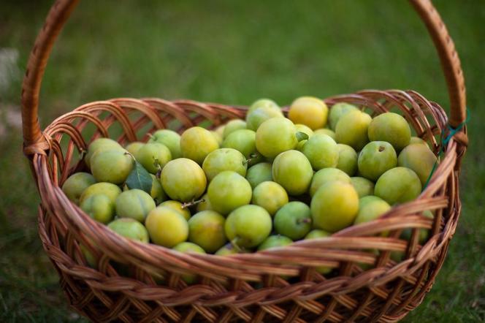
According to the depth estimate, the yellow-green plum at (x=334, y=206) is 0.513 m from the camera.
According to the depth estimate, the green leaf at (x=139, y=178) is 0.581 m from the camera.
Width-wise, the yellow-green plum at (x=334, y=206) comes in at 0.035 m.
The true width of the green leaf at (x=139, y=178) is 0.021 m.
